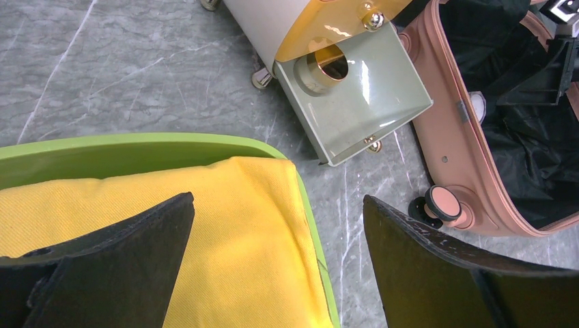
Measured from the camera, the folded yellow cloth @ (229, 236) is 10 inches away.
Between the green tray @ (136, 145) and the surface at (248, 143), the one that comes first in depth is the green tray @ (136, 145).
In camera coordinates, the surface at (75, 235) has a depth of 8 inches.
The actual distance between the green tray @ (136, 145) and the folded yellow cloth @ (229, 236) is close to 4 inches.
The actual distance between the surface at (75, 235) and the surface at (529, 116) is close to 31 inches.
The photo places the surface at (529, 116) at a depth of 24 inches.
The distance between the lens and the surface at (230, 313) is 9 inches.
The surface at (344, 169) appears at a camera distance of 16 inches.
